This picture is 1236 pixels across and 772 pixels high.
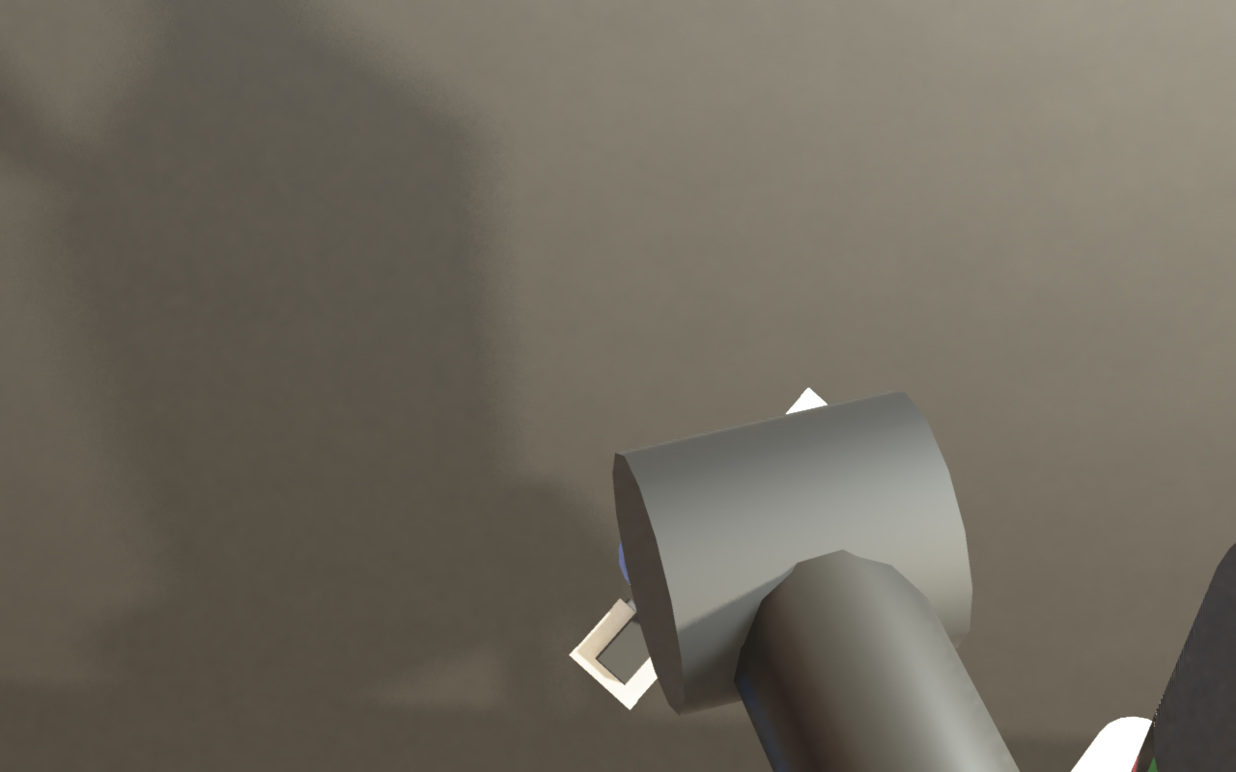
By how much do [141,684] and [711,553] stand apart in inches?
48.94

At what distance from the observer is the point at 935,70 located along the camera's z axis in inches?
40.16

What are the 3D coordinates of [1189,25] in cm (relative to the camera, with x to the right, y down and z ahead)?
(27.0, -17.0, 98.5)

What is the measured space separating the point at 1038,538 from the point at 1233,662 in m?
0.77

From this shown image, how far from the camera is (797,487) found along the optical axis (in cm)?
44.0

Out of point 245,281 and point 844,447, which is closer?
point 844,447

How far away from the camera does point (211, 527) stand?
140.7 cm

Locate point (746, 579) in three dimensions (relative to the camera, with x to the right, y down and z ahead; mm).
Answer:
(27, 40, 433)

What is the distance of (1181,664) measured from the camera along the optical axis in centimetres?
62.9

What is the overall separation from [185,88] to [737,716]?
0.72m

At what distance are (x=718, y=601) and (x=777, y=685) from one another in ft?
0.07

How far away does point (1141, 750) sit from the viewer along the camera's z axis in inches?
26.92

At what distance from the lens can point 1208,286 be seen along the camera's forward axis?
1.14 m

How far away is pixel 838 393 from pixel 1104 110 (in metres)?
0.27

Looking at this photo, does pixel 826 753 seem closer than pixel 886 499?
Yes

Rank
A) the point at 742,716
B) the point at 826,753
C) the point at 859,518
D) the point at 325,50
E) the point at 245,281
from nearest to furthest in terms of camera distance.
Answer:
1. the point at 826,753
2. the point at 859,518
3. the point at 325,50
4. the point at 245,281
5. the point at 742,716

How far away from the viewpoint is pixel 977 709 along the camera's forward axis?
41.9cm

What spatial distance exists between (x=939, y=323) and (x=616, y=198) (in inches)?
8.08

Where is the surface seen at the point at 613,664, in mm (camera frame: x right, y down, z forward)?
(-1, 86, 641)

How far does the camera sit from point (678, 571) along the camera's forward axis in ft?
1.42

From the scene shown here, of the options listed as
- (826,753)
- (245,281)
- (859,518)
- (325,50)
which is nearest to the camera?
(826,753)

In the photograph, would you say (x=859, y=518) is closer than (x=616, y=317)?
Yes

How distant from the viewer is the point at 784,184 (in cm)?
109.4
